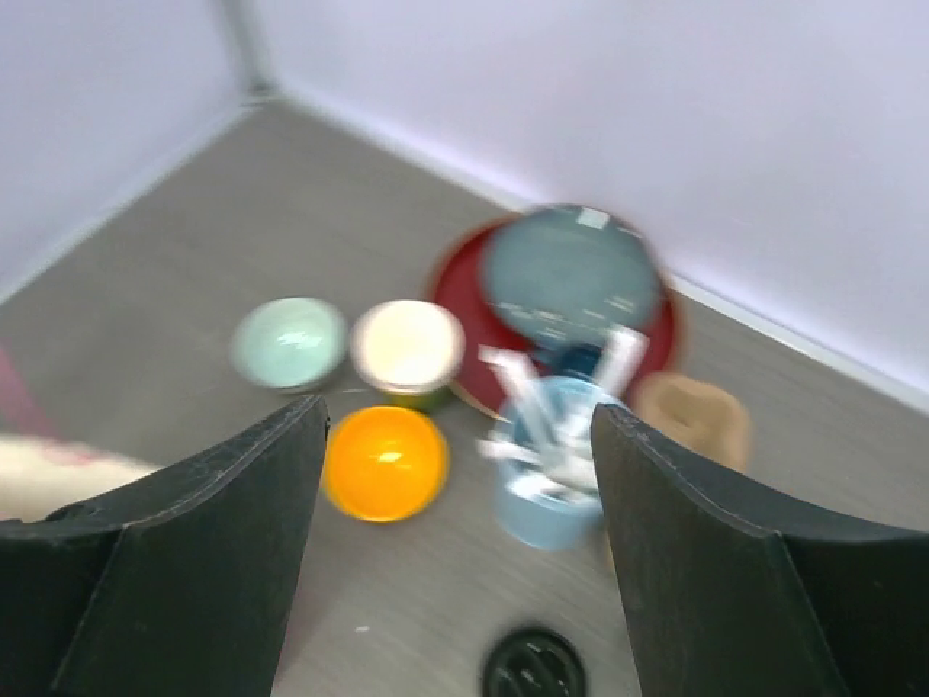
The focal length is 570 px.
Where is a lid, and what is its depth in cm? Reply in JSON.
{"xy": [533, 661], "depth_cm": 46.2}
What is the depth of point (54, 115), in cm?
68.8
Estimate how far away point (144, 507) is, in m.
0.077
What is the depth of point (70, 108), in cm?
69.8
